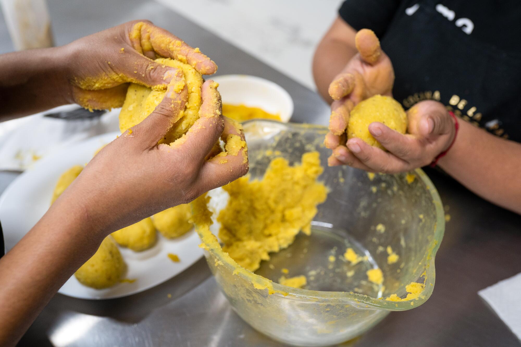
> How much length does the red string bracelet have?
a: 0.40 m
b: 0.12 m
c: 0.22 m
d: 0.07 m
d
> how far between the glass bowl rim at pixel column 347, row 294 and the red string bracelet at pixel column 451, row 143
a: 0.27 m
b: 0.18 m
a
> In this image, is the glass bowl rim narrower than 0.09 m?
a: Yes
b: No
b
